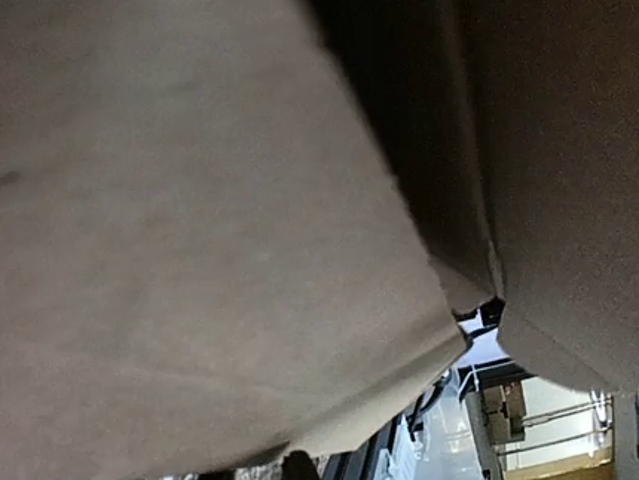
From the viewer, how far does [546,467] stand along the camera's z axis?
2746 mm

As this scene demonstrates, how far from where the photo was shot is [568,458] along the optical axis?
8.875 ft

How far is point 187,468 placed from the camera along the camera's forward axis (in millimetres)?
85

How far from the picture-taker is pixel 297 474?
82 millimetres

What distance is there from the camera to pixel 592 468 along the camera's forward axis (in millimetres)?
2646

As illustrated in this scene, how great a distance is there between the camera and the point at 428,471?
0.44m

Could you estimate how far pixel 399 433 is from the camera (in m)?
0.38
